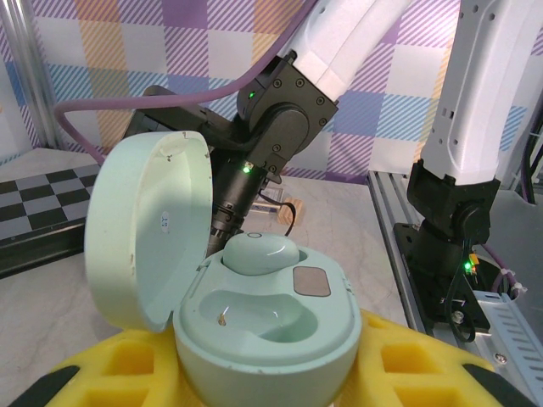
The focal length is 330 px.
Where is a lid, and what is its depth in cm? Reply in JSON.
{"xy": [149, 207], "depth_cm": 7.3}
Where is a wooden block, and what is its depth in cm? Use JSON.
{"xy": [285, 214], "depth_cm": 52.5}
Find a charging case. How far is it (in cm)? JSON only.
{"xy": [263, 313], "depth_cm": 6.9}
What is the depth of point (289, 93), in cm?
24.8
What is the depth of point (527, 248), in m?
0.51
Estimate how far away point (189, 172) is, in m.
0.09
